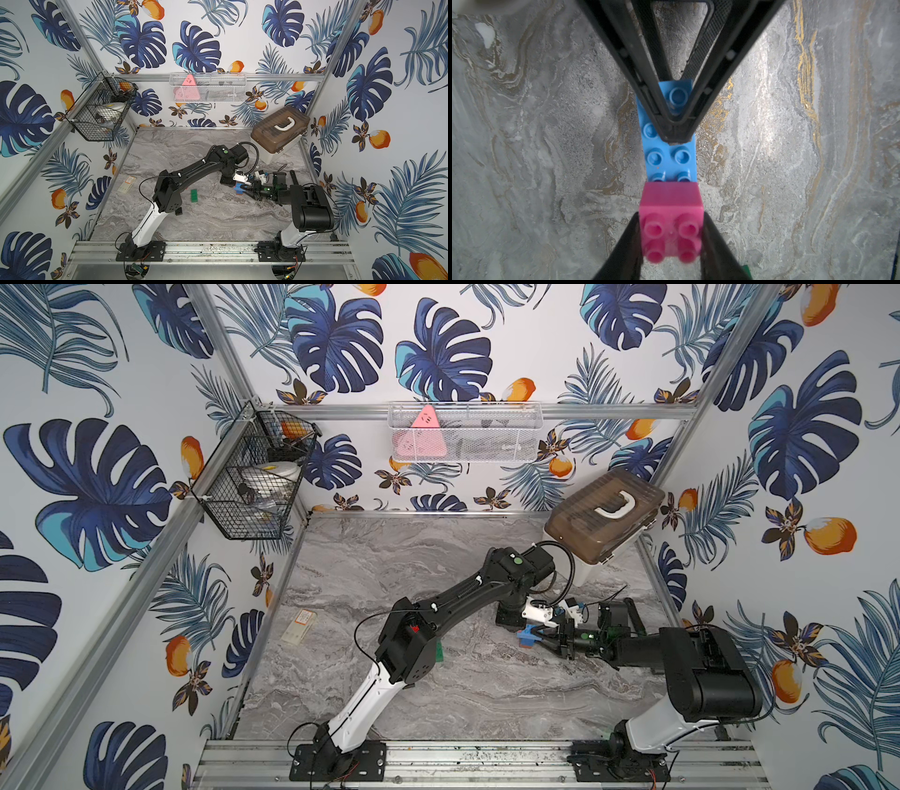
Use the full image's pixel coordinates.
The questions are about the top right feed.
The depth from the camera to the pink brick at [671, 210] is 0.08 m.
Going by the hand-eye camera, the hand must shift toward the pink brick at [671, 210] up.
